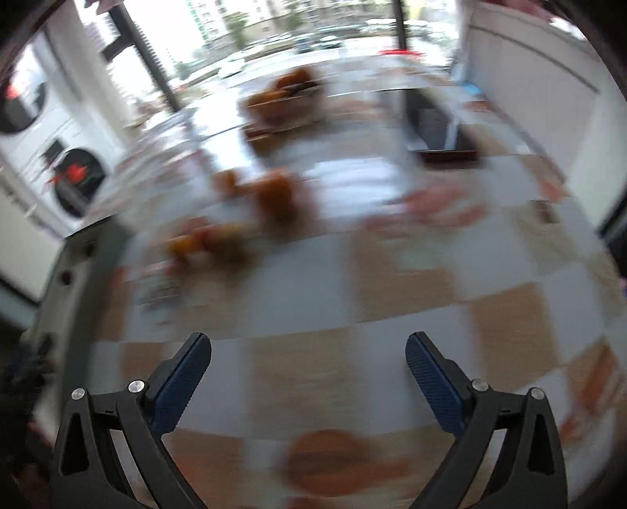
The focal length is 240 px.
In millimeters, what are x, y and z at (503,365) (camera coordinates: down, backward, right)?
(54, -92, 109)

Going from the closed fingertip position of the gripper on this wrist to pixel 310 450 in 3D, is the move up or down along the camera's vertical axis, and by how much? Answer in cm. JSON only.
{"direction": "down", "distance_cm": 5.8}

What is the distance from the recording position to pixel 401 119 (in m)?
0.204

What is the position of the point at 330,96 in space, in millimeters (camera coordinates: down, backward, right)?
(-247, -282, 34)

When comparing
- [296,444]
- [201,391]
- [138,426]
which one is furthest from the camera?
[201,391]

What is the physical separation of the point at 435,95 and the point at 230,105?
35.4cm

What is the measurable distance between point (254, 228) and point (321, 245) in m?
0.057

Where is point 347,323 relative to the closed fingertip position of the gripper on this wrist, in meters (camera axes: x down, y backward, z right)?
(-0.006, -0.001, 0.021)

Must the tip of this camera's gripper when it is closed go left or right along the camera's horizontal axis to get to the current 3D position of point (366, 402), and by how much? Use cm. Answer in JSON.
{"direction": "right", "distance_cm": 2.9}

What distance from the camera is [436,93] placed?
0.782ft

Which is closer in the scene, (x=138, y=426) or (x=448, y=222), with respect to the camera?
(x=138, y=426)

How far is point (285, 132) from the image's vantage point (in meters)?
0.249

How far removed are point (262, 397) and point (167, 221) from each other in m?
0.201

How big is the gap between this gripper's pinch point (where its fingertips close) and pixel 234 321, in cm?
5.0

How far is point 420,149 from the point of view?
17.4 cm

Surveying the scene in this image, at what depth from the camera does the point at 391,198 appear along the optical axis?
0.540 feet

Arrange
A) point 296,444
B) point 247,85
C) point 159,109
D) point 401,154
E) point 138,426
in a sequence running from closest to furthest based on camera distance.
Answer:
point 138,426
point 296,444
point 401,154
point 247,85
point 159,109

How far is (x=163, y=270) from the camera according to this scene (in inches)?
7.37

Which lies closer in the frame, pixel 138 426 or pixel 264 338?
pixel 138 426

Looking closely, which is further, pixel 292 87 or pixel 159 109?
pixel 159 109

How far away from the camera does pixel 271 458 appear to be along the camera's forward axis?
99mm

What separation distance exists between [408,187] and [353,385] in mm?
144

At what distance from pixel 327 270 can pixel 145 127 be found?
181.2 cm

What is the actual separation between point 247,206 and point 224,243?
0.054m

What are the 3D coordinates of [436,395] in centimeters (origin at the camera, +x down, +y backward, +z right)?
(4.9, -7.3, 4.9)

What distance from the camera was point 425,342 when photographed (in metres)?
0.093

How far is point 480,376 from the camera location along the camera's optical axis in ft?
0.309
